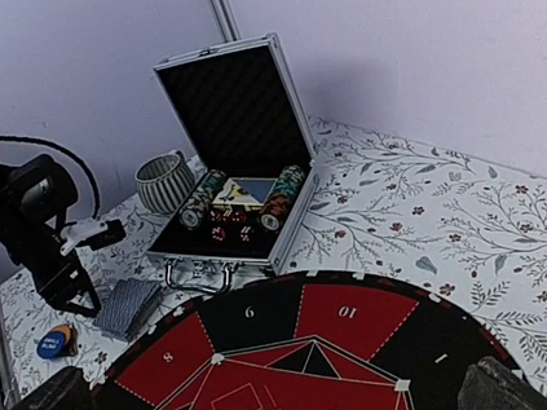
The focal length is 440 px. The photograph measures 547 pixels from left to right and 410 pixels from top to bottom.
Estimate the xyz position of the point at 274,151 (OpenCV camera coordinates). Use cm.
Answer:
(0.2, -8.4, 69.4)

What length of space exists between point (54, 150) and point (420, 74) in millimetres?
678

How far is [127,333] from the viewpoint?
1.696 feet

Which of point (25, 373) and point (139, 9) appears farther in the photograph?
point (139, 9)

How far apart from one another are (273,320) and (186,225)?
0.247m

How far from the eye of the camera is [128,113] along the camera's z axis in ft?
2.807

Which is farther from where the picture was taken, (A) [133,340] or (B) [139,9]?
(B) [139,9]

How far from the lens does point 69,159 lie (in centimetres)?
81.2

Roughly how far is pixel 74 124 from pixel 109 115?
7.5cm

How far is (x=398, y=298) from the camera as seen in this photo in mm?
460

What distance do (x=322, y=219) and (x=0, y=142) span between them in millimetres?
606

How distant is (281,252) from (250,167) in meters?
0.210

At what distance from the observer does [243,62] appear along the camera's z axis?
58.3 centimetres

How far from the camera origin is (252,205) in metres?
0.653

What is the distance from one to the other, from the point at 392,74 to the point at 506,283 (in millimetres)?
371

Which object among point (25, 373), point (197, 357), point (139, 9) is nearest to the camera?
point (197, 357)

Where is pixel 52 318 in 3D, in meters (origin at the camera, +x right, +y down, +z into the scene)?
(-0.339, 0.181, 0.609)

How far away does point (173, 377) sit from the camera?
18.27 inches

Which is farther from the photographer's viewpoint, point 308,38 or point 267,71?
point 308,38

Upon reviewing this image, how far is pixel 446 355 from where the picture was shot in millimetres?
384

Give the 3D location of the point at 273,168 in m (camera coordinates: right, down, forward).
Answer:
(0.000, -0.058, 0.701)

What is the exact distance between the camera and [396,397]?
367 mm

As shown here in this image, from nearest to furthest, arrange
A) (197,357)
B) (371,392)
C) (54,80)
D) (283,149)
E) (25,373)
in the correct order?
(371,392) → (197,357) → (25,373) → (283,149) → (54,80)
